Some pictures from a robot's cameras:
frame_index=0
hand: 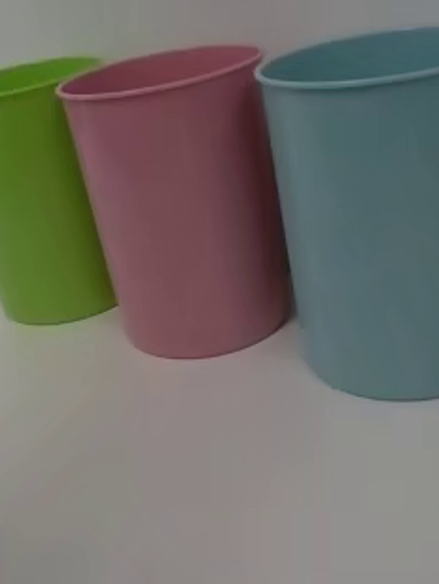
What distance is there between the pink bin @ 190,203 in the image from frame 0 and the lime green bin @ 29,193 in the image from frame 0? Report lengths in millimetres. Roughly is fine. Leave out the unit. 173
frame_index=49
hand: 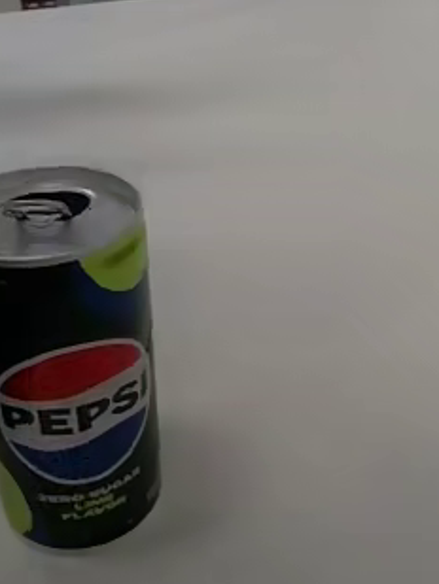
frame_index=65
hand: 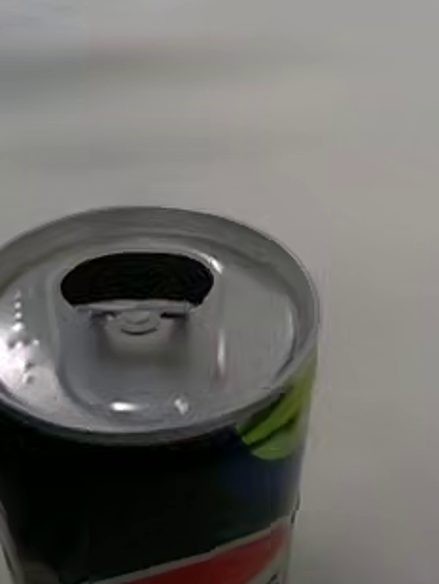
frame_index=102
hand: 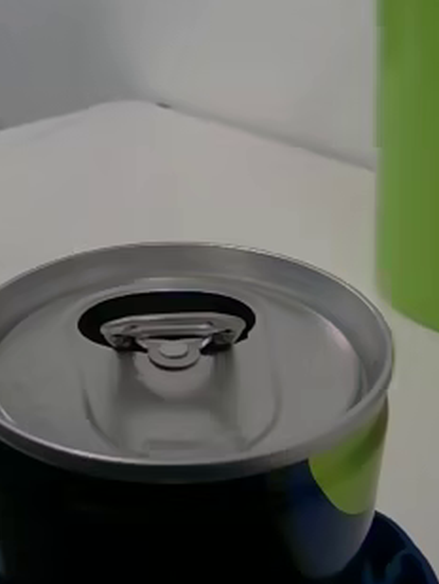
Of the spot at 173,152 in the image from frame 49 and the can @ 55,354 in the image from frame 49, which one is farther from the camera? spot at 173,152 in the image from frame 49
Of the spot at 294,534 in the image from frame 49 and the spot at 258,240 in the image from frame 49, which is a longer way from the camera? spot at 258,240 in the image from frame 49
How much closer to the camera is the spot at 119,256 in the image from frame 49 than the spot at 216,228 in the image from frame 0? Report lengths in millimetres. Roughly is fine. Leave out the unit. 385
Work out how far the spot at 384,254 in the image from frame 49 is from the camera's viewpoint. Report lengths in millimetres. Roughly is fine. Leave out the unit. 369
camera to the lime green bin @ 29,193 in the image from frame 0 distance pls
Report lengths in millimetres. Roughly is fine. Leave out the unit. 640
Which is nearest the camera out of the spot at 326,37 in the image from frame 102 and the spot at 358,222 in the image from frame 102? spot at 358,222 in the image from frame 102
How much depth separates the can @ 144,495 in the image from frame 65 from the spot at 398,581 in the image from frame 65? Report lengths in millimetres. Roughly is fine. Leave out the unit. 95
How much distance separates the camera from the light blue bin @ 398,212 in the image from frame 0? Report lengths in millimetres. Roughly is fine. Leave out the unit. 452
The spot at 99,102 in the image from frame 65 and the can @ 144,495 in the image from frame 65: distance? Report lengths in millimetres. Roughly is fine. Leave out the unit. 362
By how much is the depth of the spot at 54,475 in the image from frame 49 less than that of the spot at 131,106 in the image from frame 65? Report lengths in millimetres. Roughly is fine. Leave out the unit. 219
